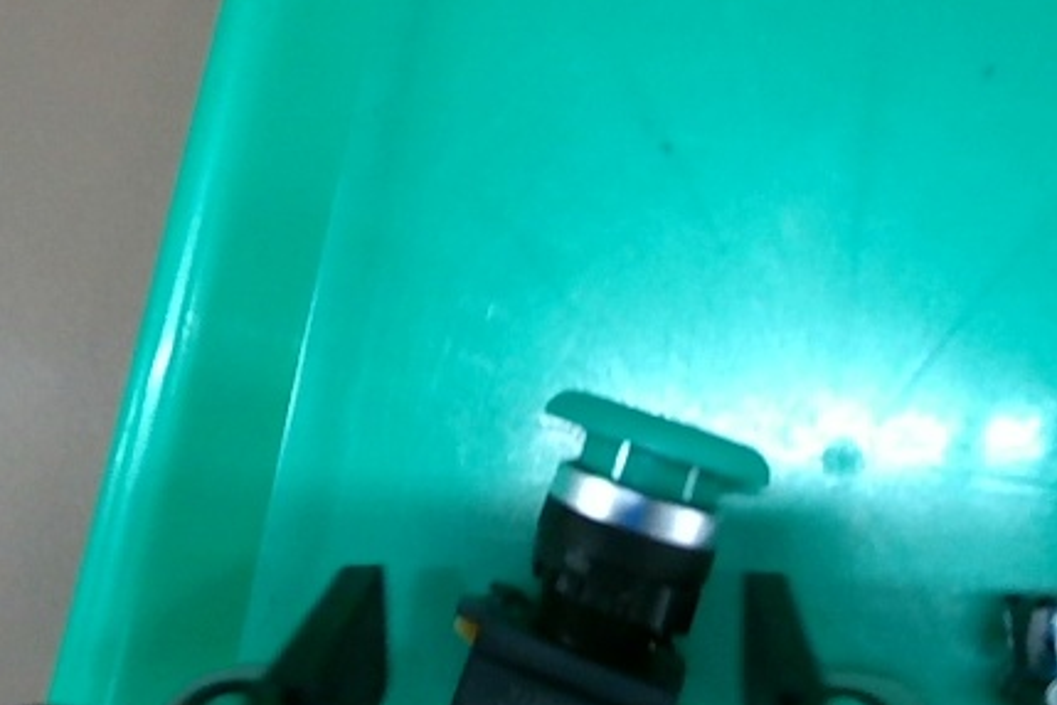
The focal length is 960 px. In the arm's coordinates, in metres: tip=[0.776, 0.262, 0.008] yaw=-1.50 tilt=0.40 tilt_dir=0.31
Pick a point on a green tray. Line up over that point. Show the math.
Green tray: at (875, 82)
Spot straight below the gripper: (569, 619)
Gap right in the picture ≈ 0.060 m
Gap up in the picture ≈ 0.101 m
Picture right, in the arm's axes = (cos(yaw), sin(yaw)) = (cos(-1.50), sin(-1.50)) = (0.071, -0.997)
Picture up, in the arm's axes = (-sin(yaw), cos(yaw)) = (0.997, 0.071)
Move = gap right * picture right + gap up * picture up = 0.060 * (0.071, -0.997) + 0.101 * (0.997, 0.071) = (0.105, -0.053) m
Target = tip + move = (0.776, 0.262) + (0.105, -0.053) = (0.881, 0.209) m
Distance to move = sqrt(0.105^2 + (-0.053)^2) = 0.118 m
Lined up before moving (within 0.02 m)? 0.118 >= 0.02, so no
